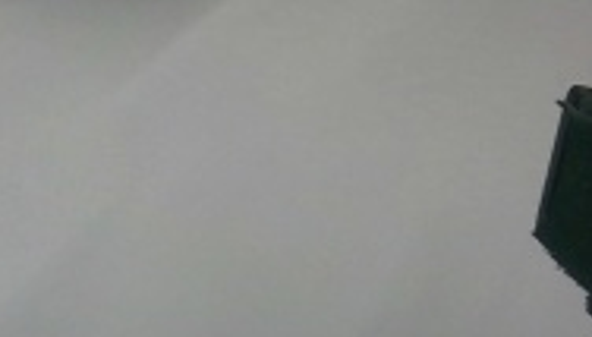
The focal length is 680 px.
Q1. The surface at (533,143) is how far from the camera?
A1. I'd estimate 8.0 in.

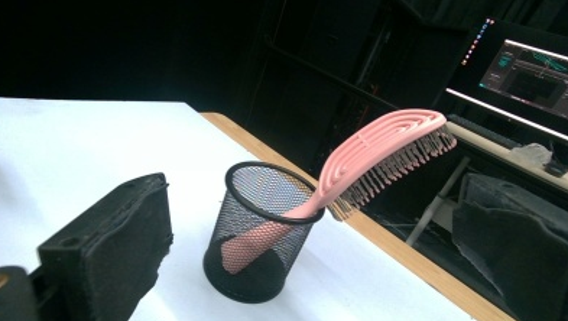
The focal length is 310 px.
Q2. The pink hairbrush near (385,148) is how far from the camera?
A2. I'd estimate 9.0 in.

